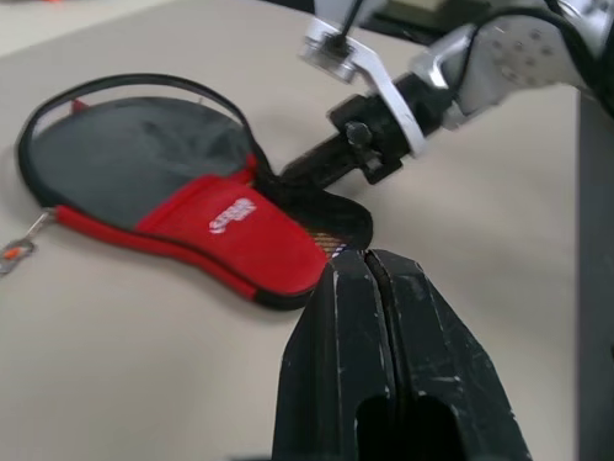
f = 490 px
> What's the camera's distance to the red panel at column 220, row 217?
Estimated at 32.9 cm.
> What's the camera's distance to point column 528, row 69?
Estimated at 30.5 cm.
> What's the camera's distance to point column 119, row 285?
Estimated at 29.3 cm.
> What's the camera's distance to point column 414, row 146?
Estimated at 32.4 cm.
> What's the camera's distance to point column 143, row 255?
Estimated at 31.4 cm.
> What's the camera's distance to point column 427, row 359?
Estimated at 6.4 cm.
